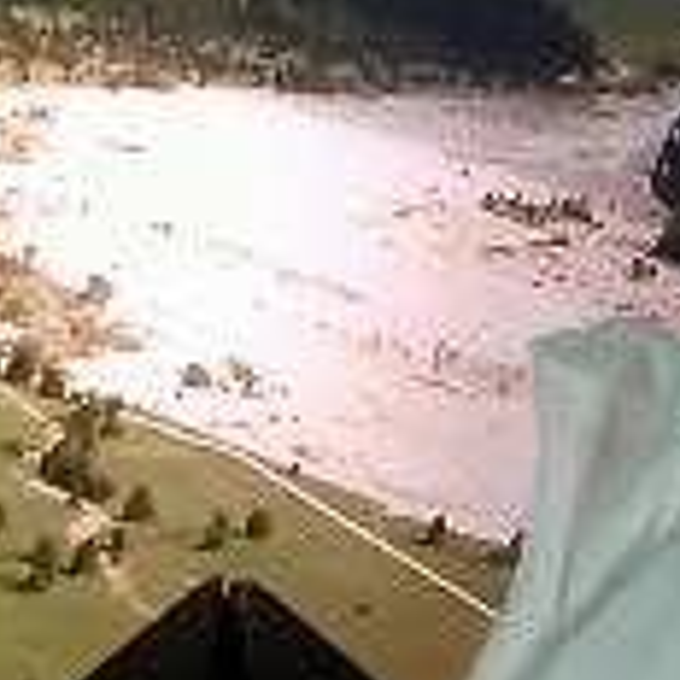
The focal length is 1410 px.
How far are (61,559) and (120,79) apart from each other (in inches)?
5.74

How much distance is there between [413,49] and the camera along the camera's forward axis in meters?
0.455

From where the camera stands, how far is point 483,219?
1.520ft

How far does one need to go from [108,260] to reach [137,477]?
0.067 metres

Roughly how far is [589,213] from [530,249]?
0.080ft

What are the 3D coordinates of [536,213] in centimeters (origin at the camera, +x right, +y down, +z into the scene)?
(6.4, -4.1, 47.1)

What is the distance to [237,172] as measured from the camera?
42.9 centimetres

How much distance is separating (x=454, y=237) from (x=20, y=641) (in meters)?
0.187

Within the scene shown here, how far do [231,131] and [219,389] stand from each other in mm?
78

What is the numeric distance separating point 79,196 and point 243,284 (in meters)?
0.057

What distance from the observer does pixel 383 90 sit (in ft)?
1.466

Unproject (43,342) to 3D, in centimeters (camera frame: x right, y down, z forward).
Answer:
(-8.7, 0.1, 41.0)

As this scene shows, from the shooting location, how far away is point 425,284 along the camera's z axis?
45.6 cm

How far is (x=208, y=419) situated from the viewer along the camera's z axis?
0.431m

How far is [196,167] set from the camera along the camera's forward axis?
424 mm

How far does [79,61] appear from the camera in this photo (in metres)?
0.411

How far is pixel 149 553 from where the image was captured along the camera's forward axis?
0.431 metres

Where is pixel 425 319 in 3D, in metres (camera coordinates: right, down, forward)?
(0.027, -0.006, 0.456)
